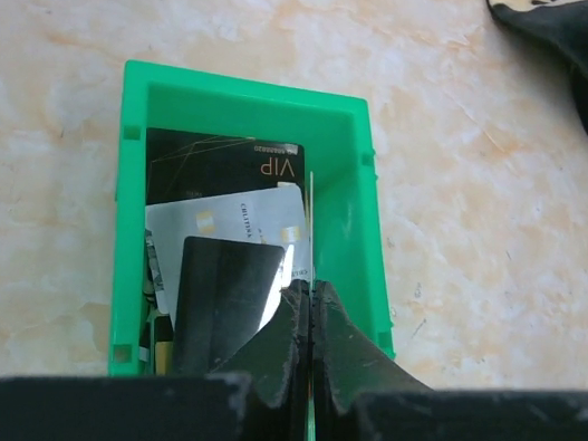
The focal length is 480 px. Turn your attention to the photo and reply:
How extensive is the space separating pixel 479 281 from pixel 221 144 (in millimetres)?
211

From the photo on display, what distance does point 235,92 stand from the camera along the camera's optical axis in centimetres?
23.7

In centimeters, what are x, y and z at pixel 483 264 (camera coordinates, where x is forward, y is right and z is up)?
(35.1, 14.1, -3.2)

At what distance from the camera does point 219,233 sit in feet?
0.817

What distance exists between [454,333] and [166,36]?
0.273 m

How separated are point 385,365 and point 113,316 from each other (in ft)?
0.429

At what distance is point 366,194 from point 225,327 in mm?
96

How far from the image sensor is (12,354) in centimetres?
23.3

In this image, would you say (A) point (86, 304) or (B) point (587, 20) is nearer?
(A) point (86, 304)

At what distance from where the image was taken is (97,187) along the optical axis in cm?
26.9

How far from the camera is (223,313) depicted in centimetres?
23.8

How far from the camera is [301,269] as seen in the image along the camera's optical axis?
0.259 metres

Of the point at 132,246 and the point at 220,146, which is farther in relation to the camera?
the point at 220,146

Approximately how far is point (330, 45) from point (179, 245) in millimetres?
202

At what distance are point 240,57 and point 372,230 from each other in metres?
0.161

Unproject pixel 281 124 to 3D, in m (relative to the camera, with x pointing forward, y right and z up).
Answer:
(0.255, -0.006, 0.050)

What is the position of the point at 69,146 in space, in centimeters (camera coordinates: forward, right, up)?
(27.1, -12.4, 4.0)

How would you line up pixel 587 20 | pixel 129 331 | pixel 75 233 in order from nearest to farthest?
pixel 129 331 → pixel 75 233 → pixel 587 20

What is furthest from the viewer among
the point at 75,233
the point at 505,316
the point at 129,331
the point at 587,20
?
the point at 587,20

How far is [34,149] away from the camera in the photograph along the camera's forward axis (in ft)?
0.865

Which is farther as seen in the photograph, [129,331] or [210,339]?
[210,339]

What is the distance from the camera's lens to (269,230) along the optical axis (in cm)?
26.0

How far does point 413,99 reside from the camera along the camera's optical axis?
0.371 m
